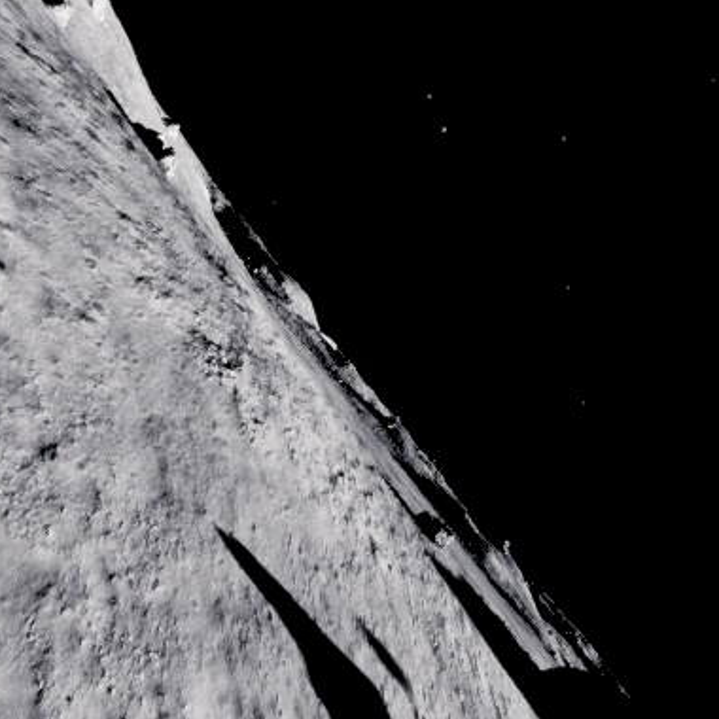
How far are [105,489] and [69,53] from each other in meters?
30.3

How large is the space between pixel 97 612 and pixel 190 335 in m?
11.2

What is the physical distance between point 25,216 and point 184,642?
366 inches

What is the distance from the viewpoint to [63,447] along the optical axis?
9673 mm

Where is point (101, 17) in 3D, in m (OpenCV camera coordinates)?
(-29.20, -38.75, 73.55)

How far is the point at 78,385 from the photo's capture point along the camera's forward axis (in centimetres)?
1123

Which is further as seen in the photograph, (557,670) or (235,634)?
(557,670)

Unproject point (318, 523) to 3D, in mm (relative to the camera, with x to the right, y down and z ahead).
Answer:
(-1262, 5283, 19284)

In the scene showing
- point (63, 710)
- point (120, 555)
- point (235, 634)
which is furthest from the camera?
point (235, 634)

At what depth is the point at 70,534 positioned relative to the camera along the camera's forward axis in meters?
8.58

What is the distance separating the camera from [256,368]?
77.1ft

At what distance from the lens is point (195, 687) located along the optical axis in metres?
8.93

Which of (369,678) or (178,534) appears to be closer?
(178,534)

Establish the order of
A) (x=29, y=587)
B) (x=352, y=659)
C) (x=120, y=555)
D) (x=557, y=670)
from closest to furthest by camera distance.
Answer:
(x=29, y=587)
(x=120, y=555)
(x=352, y=659)
(x=557, y=670)

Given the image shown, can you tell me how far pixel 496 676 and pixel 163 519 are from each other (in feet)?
90.1

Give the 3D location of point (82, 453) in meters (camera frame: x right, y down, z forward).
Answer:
(-4.44, 1.54, 10.06)

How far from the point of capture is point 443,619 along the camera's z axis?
27.4 metres

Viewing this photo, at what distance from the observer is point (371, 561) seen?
22.4m

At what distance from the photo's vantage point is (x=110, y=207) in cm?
1859

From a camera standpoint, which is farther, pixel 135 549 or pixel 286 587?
pixel 286 587

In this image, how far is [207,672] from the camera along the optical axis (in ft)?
30.9

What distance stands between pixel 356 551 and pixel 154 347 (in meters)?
10.5

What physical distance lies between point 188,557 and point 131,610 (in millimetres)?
2393
